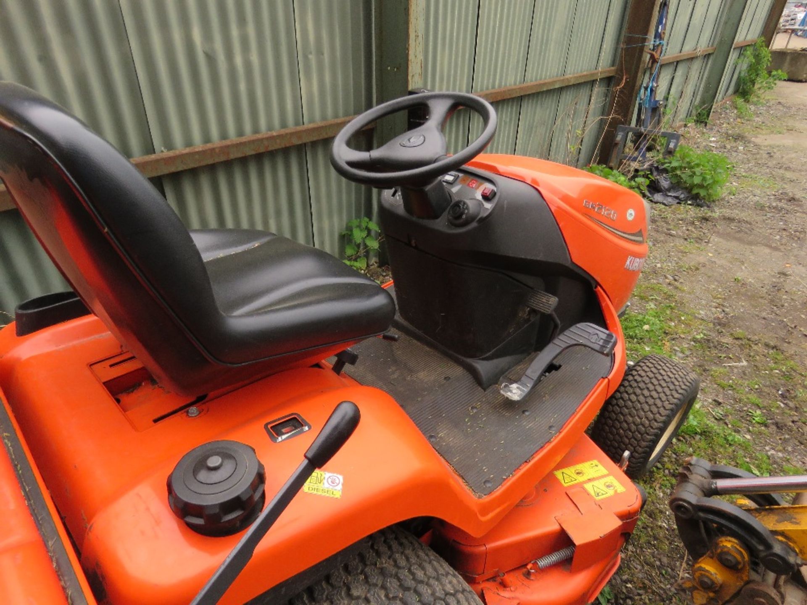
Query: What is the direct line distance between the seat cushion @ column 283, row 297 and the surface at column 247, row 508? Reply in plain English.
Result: The surface at column 247, row 508 lies at a distance from the seat cushion @ column 283, row 297 of about 41.0 centimeters.
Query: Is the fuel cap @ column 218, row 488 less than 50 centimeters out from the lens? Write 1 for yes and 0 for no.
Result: 0
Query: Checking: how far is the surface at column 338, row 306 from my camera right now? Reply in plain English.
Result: The distance between the lens and the surface at column 338, row 306 is 109.6 centimeters.
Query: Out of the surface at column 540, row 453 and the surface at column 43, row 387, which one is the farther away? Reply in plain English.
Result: Of the pair the surface at column 540, row 453 and the surface at column 43, row 387, the one farther out is the surface at column 540, row 453.
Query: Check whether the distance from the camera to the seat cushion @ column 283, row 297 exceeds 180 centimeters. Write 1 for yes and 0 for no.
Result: 0
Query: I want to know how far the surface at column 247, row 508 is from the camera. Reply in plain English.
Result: The distance from the camera to the surface at column 247, row 508 comes out to 85.8 centimeters.
